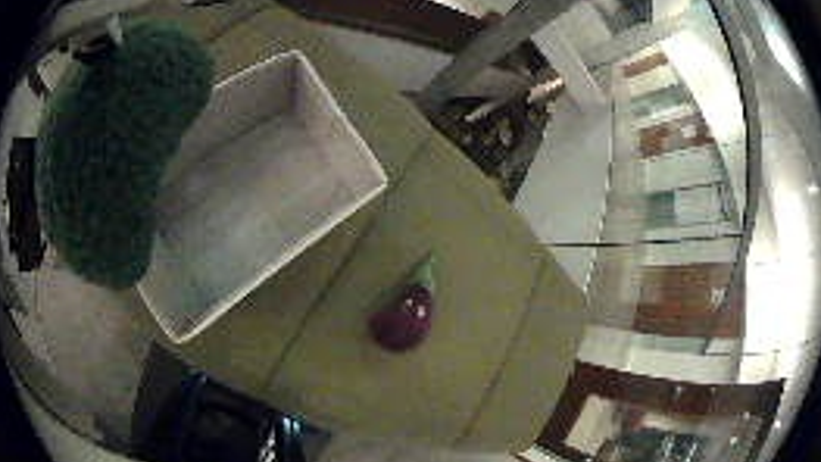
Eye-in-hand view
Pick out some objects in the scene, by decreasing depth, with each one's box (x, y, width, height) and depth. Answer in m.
1. purple toy eggplant: [368, 256, 69, 97], 0.393 m
2. white rectangular box: [137, 50, 250, 293], 0.371 m

